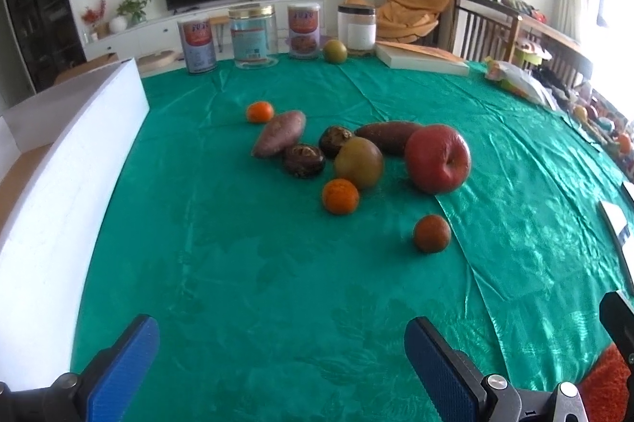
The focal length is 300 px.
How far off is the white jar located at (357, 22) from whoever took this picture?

approx. 48.2 centimetres

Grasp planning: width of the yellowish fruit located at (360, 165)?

approx. 4.4 centimetres

